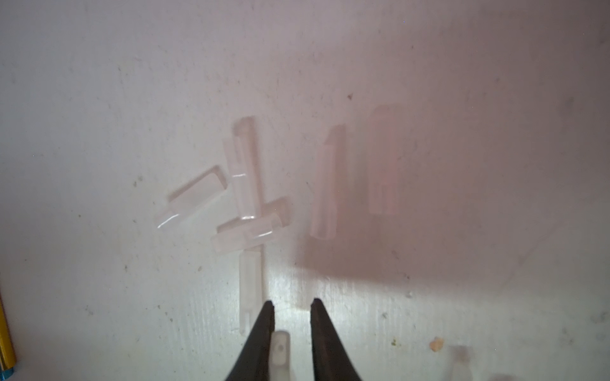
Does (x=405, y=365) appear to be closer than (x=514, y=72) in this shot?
No

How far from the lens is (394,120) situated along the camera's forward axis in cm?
9.9

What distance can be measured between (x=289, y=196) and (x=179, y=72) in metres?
0.09

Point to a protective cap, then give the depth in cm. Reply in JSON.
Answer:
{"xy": [280, 349], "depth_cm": 6.9}

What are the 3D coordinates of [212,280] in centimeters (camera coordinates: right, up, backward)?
(-5.0, -5.2, -13.1)

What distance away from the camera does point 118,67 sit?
0.13 m

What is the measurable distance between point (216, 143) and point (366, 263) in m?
0.10

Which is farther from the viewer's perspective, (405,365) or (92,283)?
(92,283)

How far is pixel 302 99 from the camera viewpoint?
106 mm

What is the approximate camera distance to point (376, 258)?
10.8 centimetres

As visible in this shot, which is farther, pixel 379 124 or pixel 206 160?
pixel 206 160

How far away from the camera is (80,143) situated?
0.14 m

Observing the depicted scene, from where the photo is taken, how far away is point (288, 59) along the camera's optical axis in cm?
10.5

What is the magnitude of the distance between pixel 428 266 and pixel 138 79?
0.18m

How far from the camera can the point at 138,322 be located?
14.9 cm

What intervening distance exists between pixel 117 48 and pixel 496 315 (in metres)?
0.24

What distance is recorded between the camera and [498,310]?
9.9 centimetres

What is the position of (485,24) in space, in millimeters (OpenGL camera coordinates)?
(78, 63, -87)
